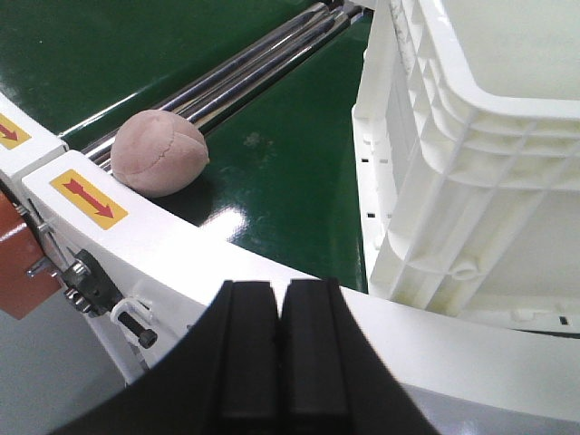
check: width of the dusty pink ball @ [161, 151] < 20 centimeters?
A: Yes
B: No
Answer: A
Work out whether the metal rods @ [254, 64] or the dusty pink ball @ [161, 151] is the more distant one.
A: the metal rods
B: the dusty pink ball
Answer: A
